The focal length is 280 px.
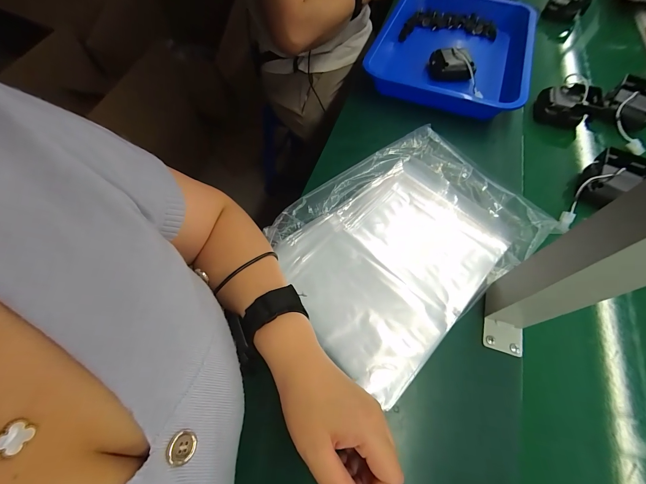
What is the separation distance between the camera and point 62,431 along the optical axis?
147mm

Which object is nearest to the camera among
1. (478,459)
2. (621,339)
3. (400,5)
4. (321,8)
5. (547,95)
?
(478,459)

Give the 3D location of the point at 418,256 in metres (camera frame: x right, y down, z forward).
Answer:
(0.119, 0.018, 0.353)

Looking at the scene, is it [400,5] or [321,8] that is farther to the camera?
[400,5]

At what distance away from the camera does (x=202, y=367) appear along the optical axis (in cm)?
19.1

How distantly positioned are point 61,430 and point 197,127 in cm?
129.4

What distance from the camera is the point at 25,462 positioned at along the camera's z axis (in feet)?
0.437

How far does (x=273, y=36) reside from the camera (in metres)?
0.585

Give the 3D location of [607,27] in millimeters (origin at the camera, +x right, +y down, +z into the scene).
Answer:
(761, -573, 758)

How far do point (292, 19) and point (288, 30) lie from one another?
2.0 cm

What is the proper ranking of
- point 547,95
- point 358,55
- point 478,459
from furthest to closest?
point 358,55
point 547,95
point 478,459

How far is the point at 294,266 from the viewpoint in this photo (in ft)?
1.117

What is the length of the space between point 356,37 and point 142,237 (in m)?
0.838

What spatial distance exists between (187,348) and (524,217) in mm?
402

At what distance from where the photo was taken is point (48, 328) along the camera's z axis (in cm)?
14.2

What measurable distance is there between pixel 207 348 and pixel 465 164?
0.420 meters

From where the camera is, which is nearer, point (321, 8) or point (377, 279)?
point (377, 279)

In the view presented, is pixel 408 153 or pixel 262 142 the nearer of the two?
pixel 408 153

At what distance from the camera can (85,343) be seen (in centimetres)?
15.2

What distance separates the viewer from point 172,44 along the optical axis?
1158mm

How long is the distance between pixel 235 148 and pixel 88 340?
3.983 ft

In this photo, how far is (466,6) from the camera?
646mm

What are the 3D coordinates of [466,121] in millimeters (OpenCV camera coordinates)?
(243, -203, 479)
